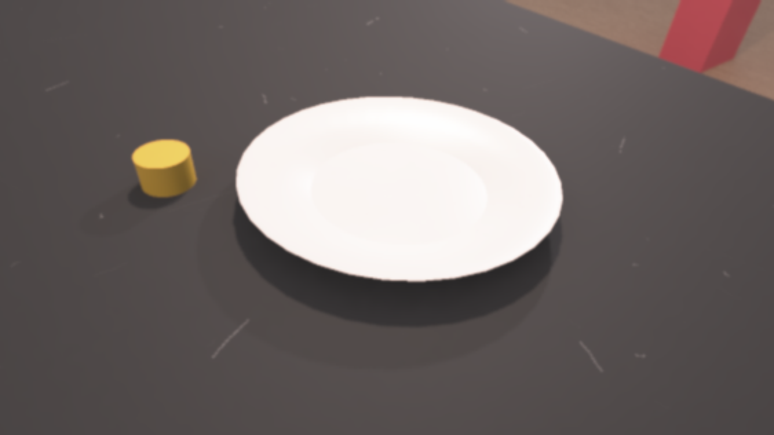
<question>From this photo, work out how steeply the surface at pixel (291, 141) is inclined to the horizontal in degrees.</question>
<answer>19</answer>
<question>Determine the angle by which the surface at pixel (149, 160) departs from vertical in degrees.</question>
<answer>89</answer>
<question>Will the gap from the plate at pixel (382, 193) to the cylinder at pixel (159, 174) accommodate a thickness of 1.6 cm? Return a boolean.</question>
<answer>True</answer>
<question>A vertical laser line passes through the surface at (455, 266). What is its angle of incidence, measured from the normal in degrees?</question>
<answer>18</answer>
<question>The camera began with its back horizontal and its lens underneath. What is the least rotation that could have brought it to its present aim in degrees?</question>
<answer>52</answer>
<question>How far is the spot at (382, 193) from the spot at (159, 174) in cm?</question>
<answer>13.3</answer>
